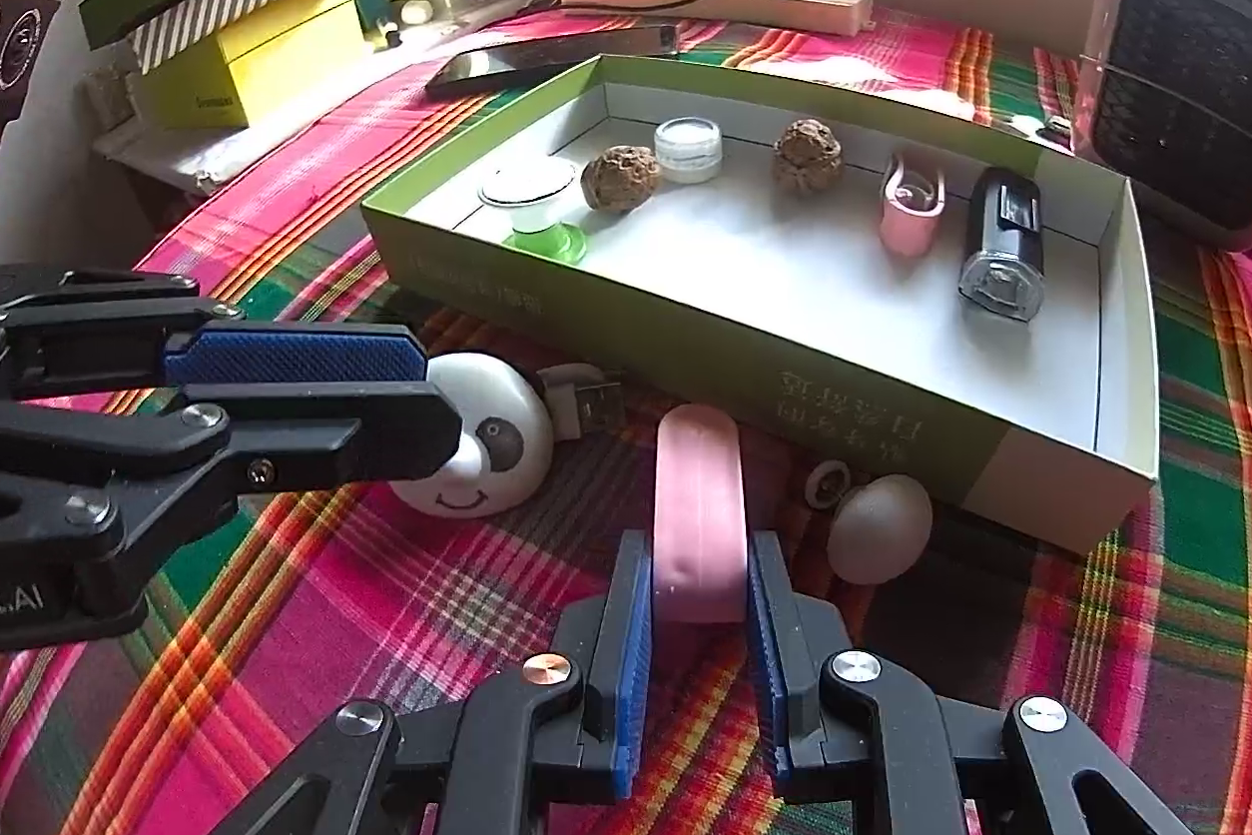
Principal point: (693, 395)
<question>where is the pale egg relative to the camera? answer as x, y, z in inches, using x right, y down, z forward.</question>
<answer>(1.5, 1.1, 4.6)</answer>
<question>Using a camera-centered coordinate system with x right, y down, z forward, where is the USB plug, in inches?</question>
<answer>(-1.1, 0.1, 6.2)</answer>
